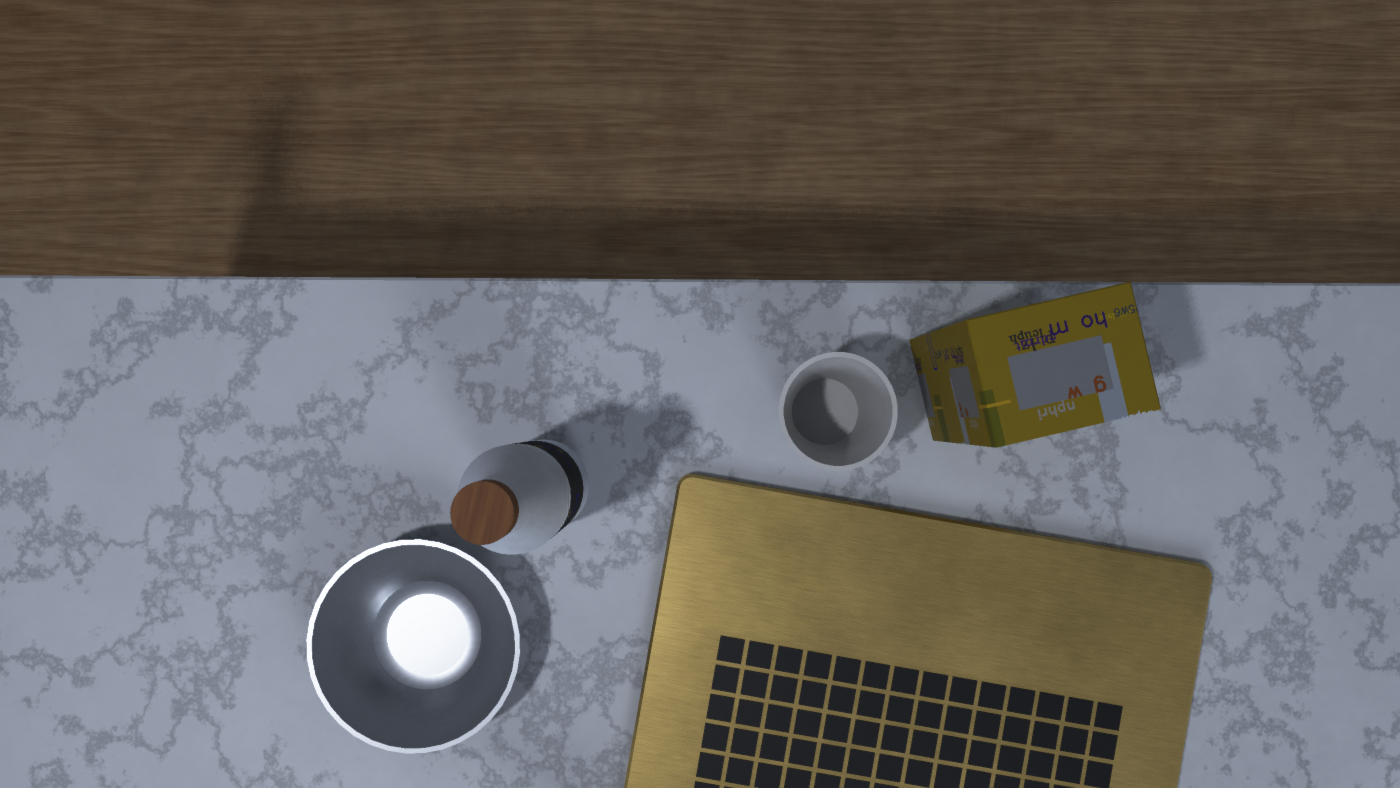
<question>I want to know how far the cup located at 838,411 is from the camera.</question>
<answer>81.6 cm</answer>
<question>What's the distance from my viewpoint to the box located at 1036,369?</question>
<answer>64.3 cm</answer>
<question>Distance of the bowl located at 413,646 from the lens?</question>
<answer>81.3 cm</answer>
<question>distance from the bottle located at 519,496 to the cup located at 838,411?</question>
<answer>27.1 cm</answer>
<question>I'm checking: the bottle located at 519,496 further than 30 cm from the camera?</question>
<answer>yep</answer>
